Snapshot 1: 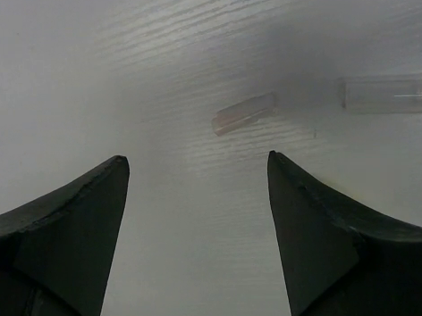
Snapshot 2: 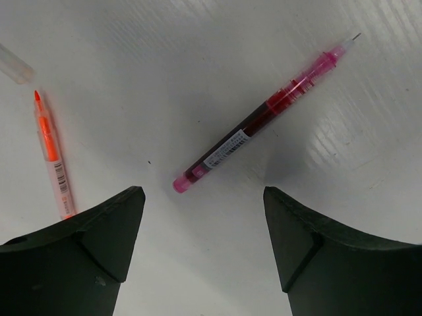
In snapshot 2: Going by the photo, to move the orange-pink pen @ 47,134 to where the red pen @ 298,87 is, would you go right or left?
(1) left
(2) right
(2)

